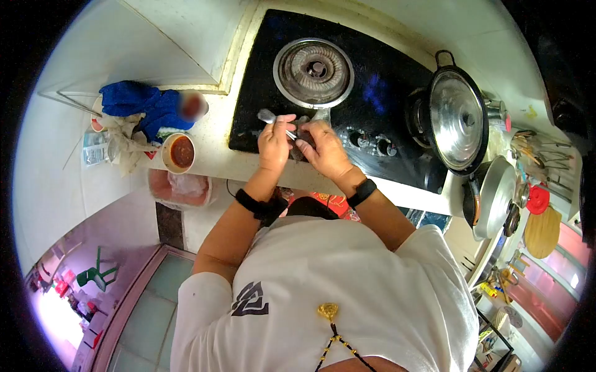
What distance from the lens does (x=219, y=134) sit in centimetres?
43.5

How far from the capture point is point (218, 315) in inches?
7.33

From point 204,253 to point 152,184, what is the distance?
1.393 feet

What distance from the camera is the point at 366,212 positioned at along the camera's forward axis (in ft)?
1.221

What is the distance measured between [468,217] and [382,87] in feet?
2.208

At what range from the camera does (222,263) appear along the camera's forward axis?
0.289 m

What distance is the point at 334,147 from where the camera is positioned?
1.200 ft

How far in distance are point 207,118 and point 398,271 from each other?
1.695 ft

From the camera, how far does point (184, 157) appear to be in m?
0.424

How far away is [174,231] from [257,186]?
1313 millimetres

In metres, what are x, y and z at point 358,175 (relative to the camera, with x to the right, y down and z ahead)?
(0.110, -0.049, 0.376)

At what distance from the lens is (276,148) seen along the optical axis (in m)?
0.339

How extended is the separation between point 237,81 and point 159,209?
1390 mm

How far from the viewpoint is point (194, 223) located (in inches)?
51.57

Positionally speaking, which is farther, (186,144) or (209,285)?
(186,144)

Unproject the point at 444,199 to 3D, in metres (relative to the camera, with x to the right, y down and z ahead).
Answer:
(0.595, 0.001, 0.654)

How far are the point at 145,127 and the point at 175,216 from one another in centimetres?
112.5

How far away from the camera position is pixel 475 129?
1.253ft

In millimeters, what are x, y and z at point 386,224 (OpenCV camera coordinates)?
(163, 50, 353)
